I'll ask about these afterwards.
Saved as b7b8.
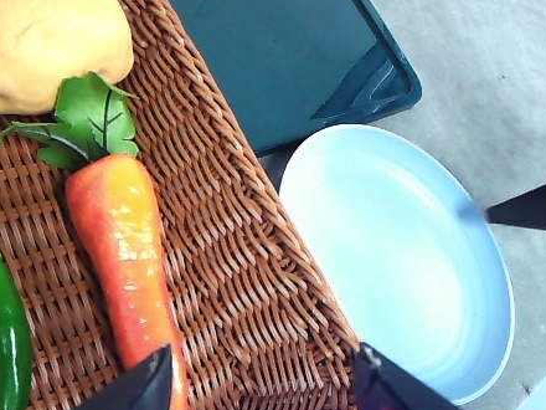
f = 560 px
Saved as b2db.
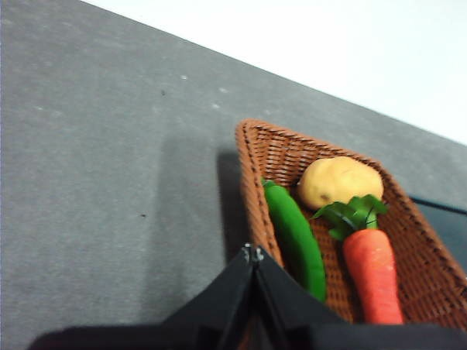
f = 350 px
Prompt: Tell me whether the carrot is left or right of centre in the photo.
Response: right

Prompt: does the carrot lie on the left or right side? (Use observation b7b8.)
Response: left

